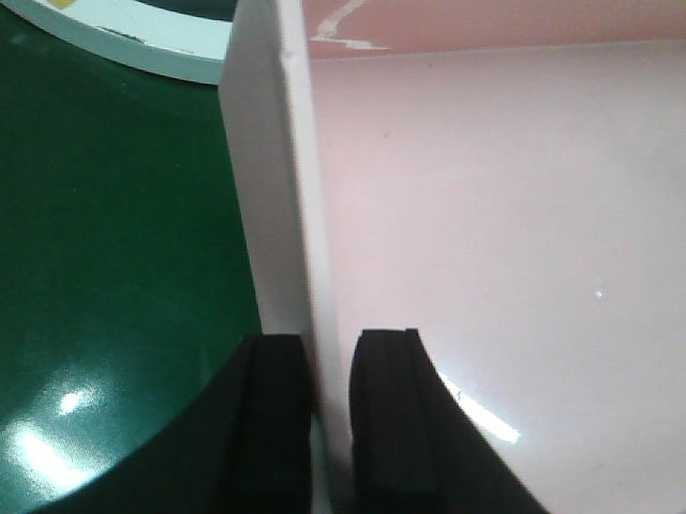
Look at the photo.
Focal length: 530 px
Is the surface at column 564, row 359 further away from the camera than the surface at column 64, row 489?
[A] Yes [B] No
Answer:
B
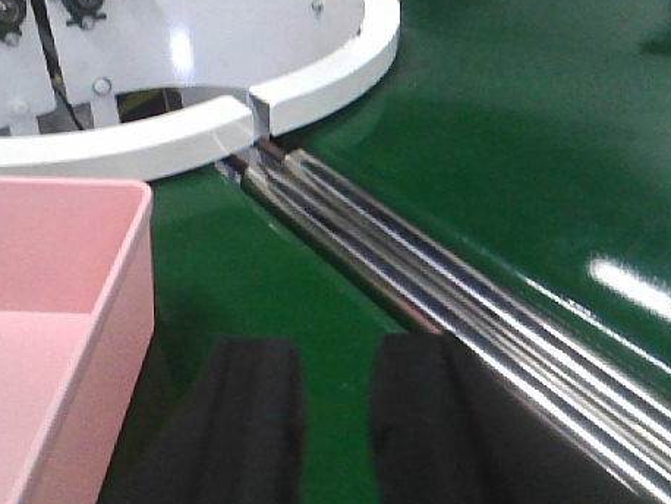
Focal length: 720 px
Is the surface at column 364, row 419 further away from the camera than the surface at column 572, row 63?
[A] No [B] Yes
Answer:
A
